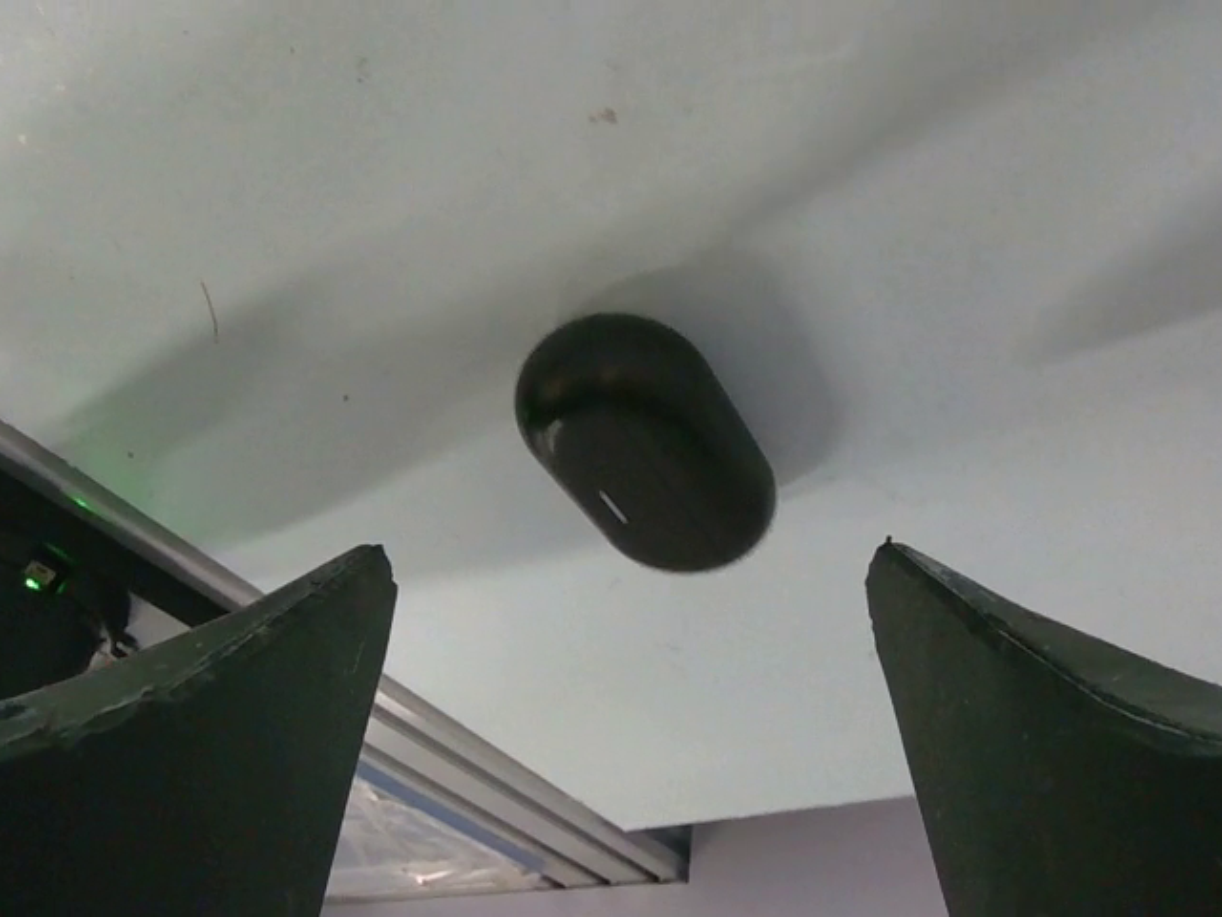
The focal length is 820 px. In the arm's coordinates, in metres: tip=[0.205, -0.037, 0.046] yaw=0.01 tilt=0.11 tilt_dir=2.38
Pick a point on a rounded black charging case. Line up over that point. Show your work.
Rounded black charging case: pixel (638, 438)
Where the gripper would land: (635, 493)
Offset right in the picture ≈ 0.000 m
Offset up in the picture ≈ 0.013 m
Picture right, in the arm's axes = (cos(yaw), sin(yaw)) = (cos(0.01), sin(0.01)) = (1.000, 0.010)
Picture up, in the arm's axes = (-sin(yaw), cos(yaw)) = (-0.010, 1.000)
Move = offset right × picture right + offset up × picture up = 0.000 × (1.000, 0.010) + 0.013 × (-0.010, 1.000) = (0.000, 0.013) m
Target = tip + move = (0.205, -0.037) + (0.000, 0.013) = (0.205, -0.024) m
Length of the move = √(0.000² + 0.013²) = 0.013 m
Already lined up (within 0.02 m)? 0.013 < 0.02, so yes
